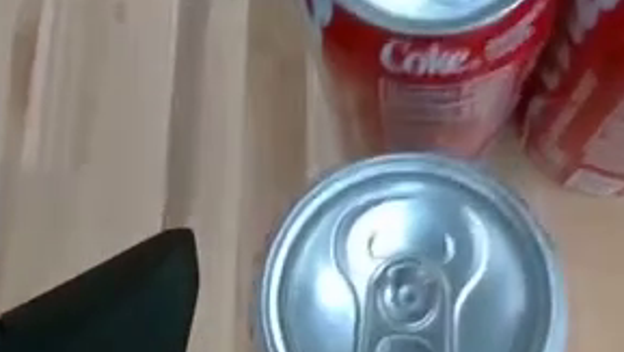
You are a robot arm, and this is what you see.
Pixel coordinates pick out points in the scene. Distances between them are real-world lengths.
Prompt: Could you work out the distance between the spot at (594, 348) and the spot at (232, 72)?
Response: About 0.280 m

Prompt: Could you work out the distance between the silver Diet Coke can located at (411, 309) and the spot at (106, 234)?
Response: About 0.323 m

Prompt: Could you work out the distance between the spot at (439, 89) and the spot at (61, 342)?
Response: About 0.104 m

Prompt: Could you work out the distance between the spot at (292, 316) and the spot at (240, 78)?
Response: About 0.324 m

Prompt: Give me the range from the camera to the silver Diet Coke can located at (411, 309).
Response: About 0.128 m

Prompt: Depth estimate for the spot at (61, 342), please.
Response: About 0.074 m

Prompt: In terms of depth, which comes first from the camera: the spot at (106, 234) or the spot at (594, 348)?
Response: The spot at (594, 348)

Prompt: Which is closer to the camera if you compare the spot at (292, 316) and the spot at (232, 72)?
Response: The spot at (292, 316)

